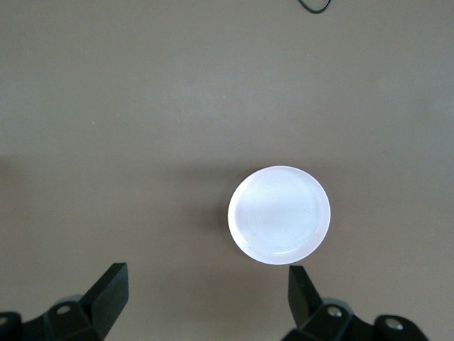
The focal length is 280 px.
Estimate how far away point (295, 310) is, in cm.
13.3
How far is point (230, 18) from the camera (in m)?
0.469
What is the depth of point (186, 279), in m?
0.535
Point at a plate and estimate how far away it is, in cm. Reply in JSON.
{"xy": [279, 212], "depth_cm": 51.4}
